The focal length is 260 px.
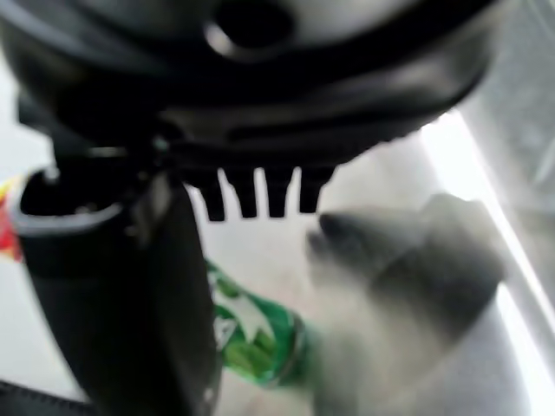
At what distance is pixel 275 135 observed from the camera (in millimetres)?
64

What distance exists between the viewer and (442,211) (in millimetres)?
137

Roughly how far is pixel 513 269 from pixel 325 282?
9.1cm

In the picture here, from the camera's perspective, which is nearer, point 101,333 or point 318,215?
point 101,333

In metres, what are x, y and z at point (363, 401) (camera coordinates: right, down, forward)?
(0.042, 0.089, 0.126)

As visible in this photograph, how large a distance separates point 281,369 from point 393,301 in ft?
0.240

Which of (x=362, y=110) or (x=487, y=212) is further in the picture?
(x=487, y=212)

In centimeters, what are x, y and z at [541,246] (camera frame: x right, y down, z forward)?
(11.0, 1.2, 10.8)

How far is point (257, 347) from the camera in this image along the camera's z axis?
0.136 m

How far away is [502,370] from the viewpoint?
0.100m

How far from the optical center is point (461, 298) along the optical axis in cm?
11.6

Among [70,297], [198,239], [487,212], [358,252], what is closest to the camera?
[70,297]

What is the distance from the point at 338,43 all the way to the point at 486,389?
13.2 centimetres

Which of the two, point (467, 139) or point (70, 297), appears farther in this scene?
point (467, 139)

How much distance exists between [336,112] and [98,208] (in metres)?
0.059

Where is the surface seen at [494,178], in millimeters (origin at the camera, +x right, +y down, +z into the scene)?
(106, -18, 127)

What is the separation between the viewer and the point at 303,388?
0.147m

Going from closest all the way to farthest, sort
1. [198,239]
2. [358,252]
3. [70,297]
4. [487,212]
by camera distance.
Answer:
1. [70,297]
2. [198,239]
3. [487,212]
4. [358,252]

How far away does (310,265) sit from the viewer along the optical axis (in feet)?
0.588

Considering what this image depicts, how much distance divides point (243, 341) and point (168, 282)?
7.6cm

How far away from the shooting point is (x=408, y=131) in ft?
0.232

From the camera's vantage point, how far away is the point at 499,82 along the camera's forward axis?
14.3 cm
